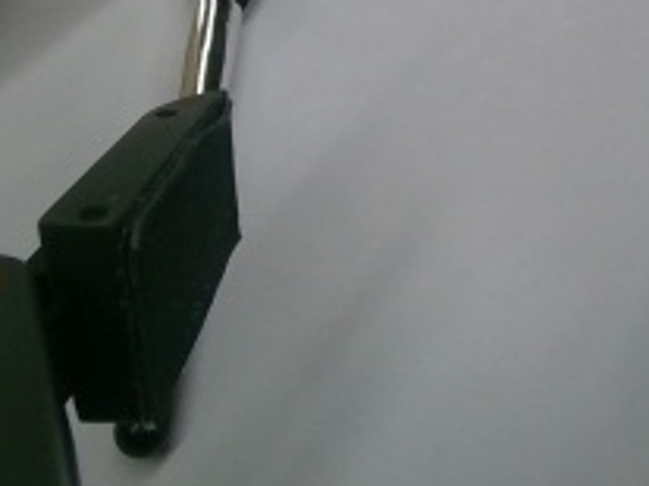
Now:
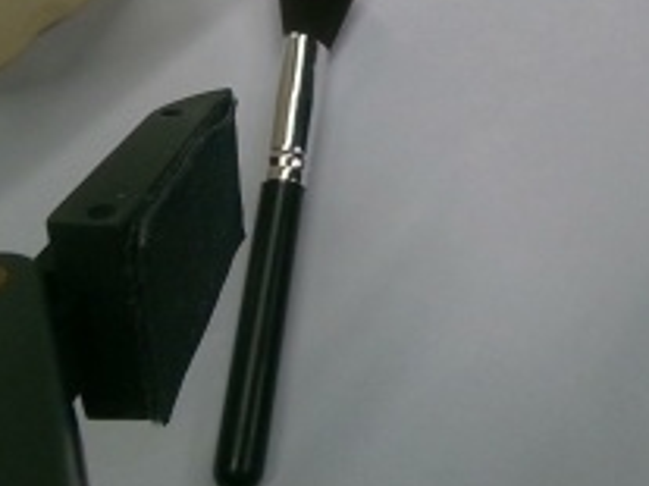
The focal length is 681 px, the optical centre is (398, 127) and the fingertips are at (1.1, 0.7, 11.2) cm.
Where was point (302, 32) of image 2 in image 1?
out of view
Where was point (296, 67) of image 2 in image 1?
[207, 23]
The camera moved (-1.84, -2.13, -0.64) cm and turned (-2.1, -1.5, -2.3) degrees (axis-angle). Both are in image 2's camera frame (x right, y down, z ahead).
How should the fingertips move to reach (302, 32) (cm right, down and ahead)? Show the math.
In image 1: out of view, so can't triangulate
Estimated depth ≈ 20.4 cm
Right of the camera = (x - centre x) × depth / focal length = (302 - 398) × 20.4 / 681 = -2.9 cm
Down from the camera = (y - centre y) × depth / focal length = (32 - 127) × 20.4 / 681 = -2.8 cm
From the fingertips = (right, down, depth) - fingertips = (-2.9, -2.8, 20.4) - (1.1, 0.7, 11.2) = (-4.0, -3.5, 9.2) cm
Would closing now pinch that exact spot? no
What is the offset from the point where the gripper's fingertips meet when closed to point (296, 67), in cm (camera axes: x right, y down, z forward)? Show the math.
In image 1: (207, 23)
Lens distortion: small
With the camera's turn undone = (207, 23) rotated by (2.1, 1.5, 2.3) degrees = (230, -9)
Disparity in y = -9 - 67 = -76 px
Pixels from centre = -9 - 127 = -136 px
Depth = (focal length × move down - pixels from centre × move ahead) / disparity = (681 × (-2.13) - (-136) × (-0.64)) / (-76) = (-1450.53 - 87.04) / (-76) = -1537.57 / (-76) = 20.2 cm
Right of the camera = (x - centre x) × depth / focal length = (296 - 398) × 20.2 / 681 = -3.0 cm
Down from the camera = (y - centre y) × depth / focal length = (67 - 127) × 20.2 / 681 = -1.8 cm
From the fingertips = (right, down, depth) - fingertips = (-3.0, -1.8, 20.2) - (1.1, 0.7, 11.2) = (-4.1, -2.5, 9.0) cm
Would closing now pinch that exact spot? no
